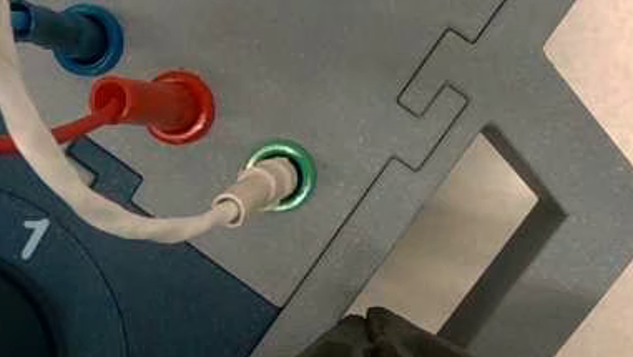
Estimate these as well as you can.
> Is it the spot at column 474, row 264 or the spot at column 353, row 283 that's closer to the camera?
The spot at column 353, row 283
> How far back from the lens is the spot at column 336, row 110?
0.132 m
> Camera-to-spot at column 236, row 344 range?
0.139 m
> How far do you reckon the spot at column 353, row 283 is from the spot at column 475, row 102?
0.041 m
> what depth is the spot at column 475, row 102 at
0.128 m
